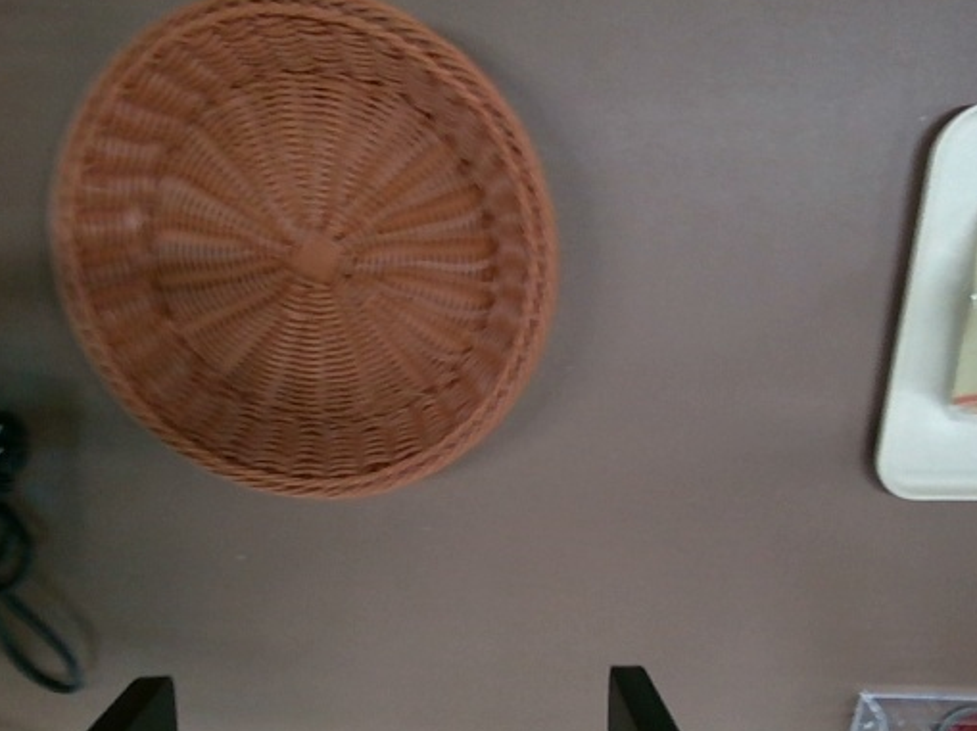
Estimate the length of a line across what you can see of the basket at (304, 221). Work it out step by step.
True size ≈ 29.0 cm
Opposite edges: (54, 241), (555, 241)
Size in the image = 555 - 54 = 501 px
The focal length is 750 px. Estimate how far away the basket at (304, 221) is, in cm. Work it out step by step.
Depth = focal length × true size / size in the image = 750 × 29.0 / 501 = 43.4 cm
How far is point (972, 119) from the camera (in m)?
0.463
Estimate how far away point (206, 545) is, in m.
0.557
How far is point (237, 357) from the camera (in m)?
0.496
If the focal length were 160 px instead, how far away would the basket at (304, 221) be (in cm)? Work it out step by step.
Depth = focal length × true size / size in the image = 160 × 29.0 / 501 = 9.3 cm
